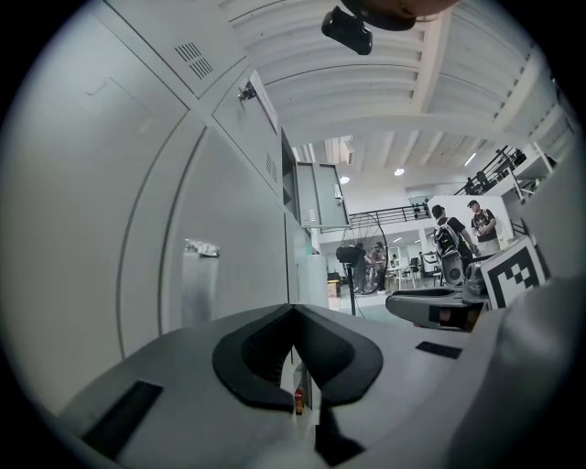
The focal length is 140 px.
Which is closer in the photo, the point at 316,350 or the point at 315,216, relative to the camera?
the point at 316,350

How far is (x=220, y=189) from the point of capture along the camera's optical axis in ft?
0.51

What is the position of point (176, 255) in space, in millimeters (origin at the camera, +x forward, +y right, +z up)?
(91, -94, -16)

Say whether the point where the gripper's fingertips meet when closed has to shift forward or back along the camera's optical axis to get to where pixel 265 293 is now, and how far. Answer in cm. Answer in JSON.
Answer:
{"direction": "forward", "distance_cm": 12.8}

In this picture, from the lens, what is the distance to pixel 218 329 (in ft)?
0.20

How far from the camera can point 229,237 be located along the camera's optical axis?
0.17 metres

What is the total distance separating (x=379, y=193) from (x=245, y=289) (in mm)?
5619

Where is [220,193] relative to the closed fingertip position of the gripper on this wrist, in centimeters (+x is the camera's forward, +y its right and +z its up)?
(4.6, -9.8, 10.5)

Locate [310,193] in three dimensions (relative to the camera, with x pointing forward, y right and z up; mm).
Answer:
(710, 92, 220)

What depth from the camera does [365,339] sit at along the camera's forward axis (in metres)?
0.05

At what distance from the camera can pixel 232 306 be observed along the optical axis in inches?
5.94

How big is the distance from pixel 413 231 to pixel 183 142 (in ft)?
19.88

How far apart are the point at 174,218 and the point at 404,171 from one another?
6.64m

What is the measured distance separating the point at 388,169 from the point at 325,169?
220.51 inches

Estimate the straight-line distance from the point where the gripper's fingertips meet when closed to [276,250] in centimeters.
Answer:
21.5

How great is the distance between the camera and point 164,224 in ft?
0.30

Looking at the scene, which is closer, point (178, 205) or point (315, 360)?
point (315, 360)

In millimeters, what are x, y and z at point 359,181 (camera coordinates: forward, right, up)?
(4692, 2454, 1996)

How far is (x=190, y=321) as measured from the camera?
90 mm

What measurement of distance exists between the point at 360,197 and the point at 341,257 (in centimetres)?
444.2

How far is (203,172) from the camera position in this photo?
0.13m

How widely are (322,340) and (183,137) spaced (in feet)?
0.72

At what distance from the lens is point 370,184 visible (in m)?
4.61

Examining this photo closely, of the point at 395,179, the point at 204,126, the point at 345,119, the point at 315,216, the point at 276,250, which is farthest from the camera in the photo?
the point at 395,179

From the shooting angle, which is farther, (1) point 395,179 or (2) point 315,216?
(1) point 395,179

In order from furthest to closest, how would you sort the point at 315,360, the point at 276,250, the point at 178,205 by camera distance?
the point at 276,250 > the point at 178,205 > the point at 315,360

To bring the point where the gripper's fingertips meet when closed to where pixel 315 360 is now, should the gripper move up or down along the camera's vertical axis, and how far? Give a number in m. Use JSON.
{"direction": "down", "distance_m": 0.030}
